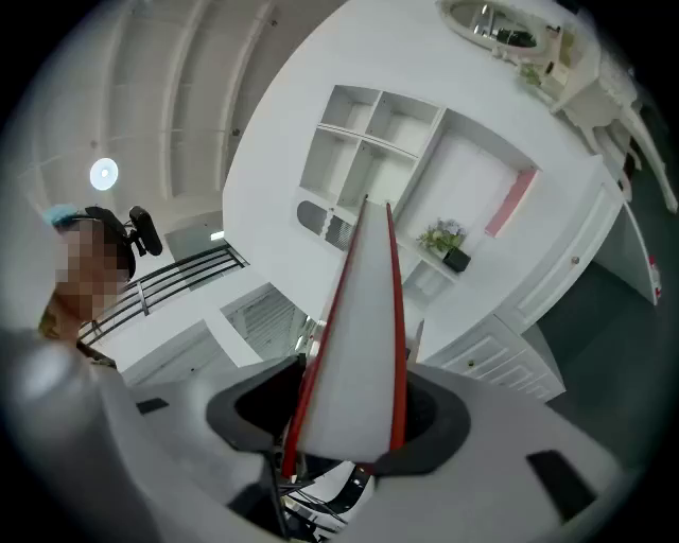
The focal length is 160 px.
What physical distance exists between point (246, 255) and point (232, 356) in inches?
58.82

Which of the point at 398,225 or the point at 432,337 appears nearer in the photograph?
the point at 432,337

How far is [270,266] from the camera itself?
1.988 meters

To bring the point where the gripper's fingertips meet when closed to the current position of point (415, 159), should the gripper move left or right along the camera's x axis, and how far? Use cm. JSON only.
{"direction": "right", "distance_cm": 35.6}

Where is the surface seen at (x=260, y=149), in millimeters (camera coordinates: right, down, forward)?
(-817, -1318, 1314)

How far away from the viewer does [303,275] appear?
1.694m

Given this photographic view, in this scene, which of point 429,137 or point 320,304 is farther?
point 320,304

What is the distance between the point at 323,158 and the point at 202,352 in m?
2.746

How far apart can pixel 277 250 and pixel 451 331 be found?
69.73 inches

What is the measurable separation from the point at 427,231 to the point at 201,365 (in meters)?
3.255

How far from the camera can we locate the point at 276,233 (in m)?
1.668

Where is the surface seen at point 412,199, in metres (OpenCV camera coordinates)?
(0.450, -0.464, 0.881)

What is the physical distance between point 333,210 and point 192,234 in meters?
4.155

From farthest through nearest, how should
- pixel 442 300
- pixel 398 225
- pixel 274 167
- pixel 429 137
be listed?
pixel 274 167 → pixel 398 225 → pixel 442 300 → pixel 429 137

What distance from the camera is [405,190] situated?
717 mm

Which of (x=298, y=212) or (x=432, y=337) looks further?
(x=298, y=212)

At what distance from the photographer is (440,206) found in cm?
80.5

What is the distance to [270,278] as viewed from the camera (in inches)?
82.74

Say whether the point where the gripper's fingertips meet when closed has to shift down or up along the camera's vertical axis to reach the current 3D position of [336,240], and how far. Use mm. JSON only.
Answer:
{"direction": "up", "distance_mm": 276}

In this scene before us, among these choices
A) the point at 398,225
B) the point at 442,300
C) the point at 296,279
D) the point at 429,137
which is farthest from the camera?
the point at 296,279

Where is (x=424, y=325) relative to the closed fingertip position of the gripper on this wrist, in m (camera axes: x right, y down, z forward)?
(0.488, 0.225, 0.707)

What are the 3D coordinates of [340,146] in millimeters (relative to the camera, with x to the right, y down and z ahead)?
(8, -899, 943)

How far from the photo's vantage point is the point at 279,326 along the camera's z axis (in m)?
3.634

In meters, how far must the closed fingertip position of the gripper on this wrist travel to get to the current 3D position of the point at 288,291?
1.982

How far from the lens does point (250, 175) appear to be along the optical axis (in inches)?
60.73

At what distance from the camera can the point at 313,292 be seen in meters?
1.722

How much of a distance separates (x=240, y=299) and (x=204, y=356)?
3.828ft
